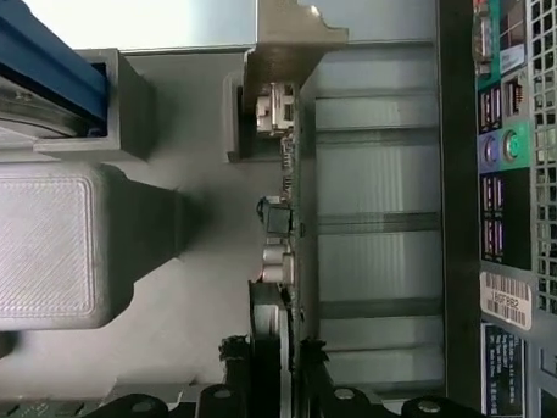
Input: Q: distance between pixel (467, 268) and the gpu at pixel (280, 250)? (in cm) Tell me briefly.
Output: Straight line: 9.9 cm.
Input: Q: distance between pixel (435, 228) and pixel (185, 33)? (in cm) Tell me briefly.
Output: Straight line: 14.6 cm.
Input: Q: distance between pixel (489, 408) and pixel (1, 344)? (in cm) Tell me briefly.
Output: Straight line: 21.7 cm.
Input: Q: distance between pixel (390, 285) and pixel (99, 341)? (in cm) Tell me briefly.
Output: Straight line: 13.7 cm.
